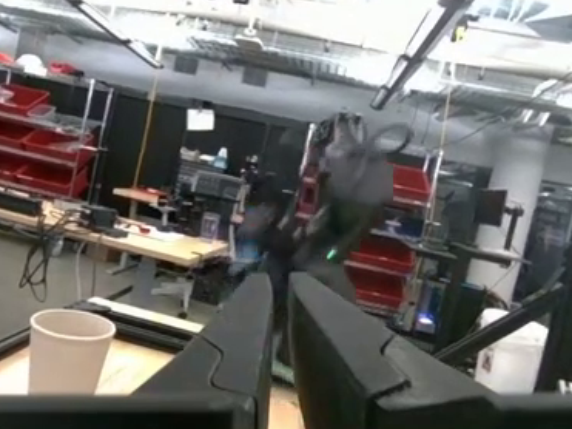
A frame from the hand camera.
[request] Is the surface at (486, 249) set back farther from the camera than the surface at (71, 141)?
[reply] No.
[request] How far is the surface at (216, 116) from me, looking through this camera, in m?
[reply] 4.83 meters.
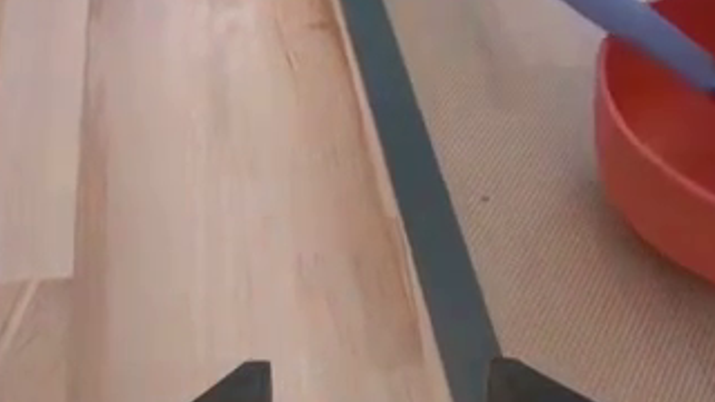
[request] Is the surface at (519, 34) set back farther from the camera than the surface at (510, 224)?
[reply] Yes.
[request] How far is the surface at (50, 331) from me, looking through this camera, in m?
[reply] 0.28 meters.
